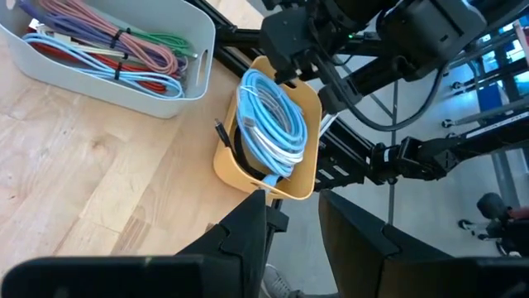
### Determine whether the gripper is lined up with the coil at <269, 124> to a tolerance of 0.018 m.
No

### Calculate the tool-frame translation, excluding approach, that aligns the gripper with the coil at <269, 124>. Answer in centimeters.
Left 0.8 cm, down 3.3 cm

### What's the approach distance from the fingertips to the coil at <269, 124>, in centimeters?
25.2 cm

